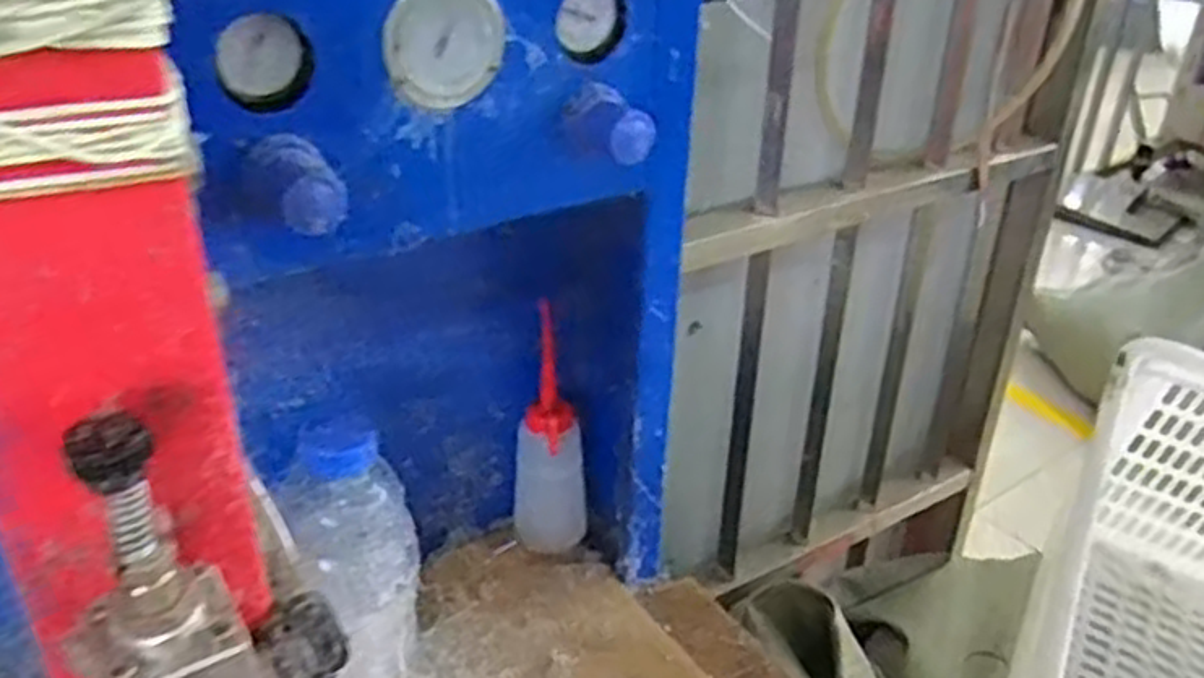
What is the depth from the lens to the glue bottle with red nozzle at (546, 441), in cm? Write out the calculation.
Opposite edges: (547, 300), (547, 554)
Physical span across the view ≈ 17.8 cm
Span in pixels = 554 - 300 = 254 px
Focal length ≈ 1030 px
Distance from the camera = focal length × physical span / span in pixels = 1030 × 17.8 / 254 = 72.2 cm
